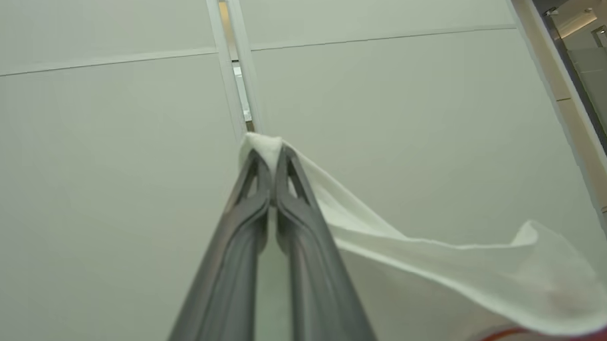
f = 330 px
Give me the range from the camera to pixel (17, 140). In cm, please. 58.3 centimetres
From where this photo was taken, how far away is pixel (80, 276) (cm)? 59.0 centimetres
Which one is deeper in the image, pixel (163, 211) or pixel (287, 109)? Pixel (287, 109)
